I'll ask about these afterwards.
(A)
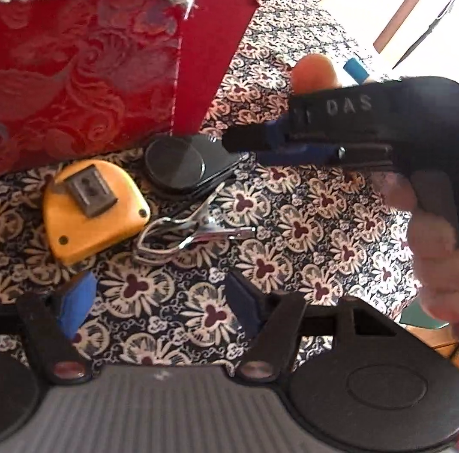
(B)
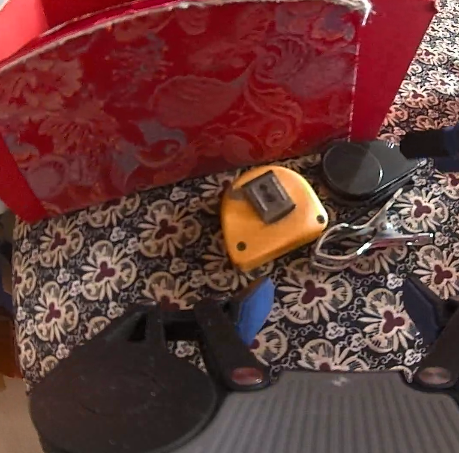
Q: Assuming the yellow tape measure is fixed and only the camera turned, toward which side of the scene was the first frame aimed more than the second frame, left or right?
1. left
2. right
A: 2. right
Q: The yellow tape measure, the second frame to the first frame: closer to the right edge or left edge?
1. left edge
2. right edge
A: 1. left edge
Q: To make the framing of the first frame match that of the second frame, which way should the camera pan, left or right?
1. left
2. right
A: 1. left
